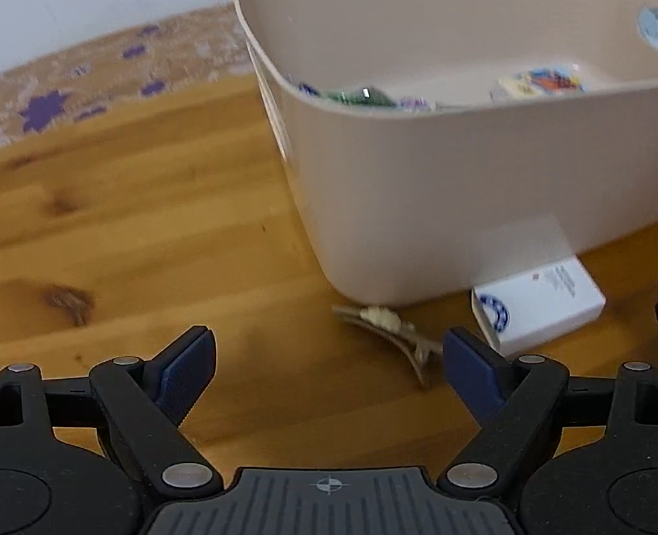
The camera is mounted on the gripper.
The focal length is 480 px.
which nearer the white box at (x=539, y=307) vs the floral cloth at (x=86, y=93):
white box
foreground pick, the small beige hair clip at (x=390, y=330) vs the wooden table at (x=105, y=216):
small beige hair clip
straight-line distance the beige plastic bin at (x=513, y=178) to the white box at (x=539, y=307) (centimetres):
8
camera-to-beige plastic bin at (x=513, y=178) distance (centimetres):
16
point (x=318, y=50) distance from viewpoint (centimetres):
30
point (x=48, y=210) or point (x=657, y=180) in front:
point (x=657, y=180)
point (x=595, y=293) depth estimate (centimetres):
21
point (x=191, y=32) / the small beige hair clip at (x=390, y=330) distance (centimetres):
41
